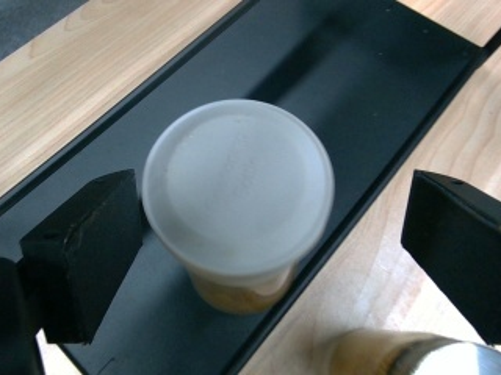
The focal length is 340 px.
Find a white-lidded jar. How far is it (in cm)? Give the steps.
Position in the image: (238, 188)
Edges: (170, 251), (321, 143)
Span in the image = sqrt((321 - 170)^2 + (251 - 143)^2) = 186 px
Actual span: about 6.4 cm
Distance = focal length * actual span / span in the image = 340 * 6.4 / 186 = 11.7 cm
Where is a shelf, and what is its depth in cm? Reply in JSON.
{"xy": [382, 71], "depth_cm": 31.3}
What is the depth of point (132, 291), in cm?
23.6
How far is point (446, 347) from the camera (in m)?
0.144
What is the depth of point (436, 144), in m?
0.290
